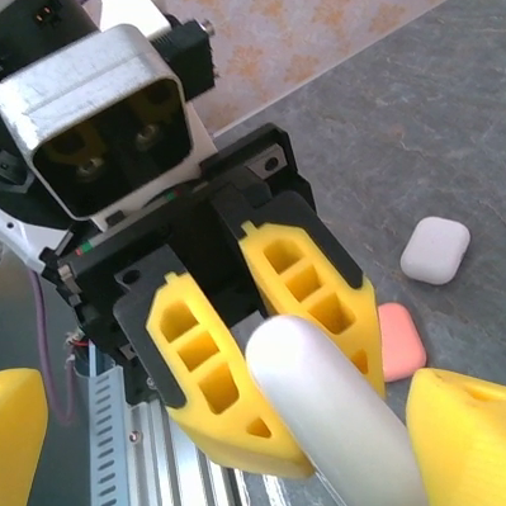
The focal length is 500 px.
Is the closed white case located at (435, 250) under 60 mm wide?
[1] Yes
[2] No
[1] Yes
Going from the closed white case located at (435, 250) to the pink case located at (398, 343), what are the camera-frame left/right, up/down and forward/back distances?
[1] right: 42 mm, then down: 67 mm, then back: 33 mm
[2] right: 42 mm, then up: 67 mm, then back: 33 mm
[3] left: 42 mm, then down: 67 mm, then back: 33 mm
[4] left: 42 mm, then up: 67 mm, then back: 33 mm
[3] left: 42 mm, then down: 67 mm, then back: 33 mm
